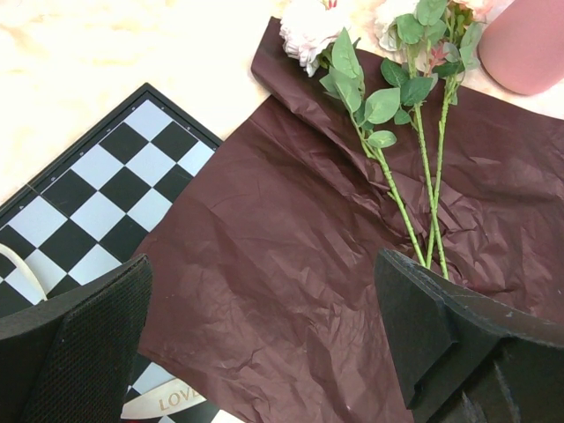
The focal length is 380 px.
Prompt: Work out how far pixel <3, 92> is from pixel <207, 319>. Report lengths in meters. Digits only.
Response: 0.321

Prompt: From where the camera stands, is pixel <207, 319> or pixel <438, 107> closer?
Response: pixel <207, 319>

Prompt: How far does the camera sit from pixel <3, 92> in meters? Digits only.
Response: 0.386

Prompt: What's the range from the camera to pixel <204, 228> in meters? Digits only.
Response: 0.365

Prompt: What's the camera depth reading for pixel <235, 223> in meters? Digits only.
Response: 0.374

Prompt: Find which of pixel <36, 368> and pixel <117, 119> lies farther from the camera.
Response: pixel <117, 119>

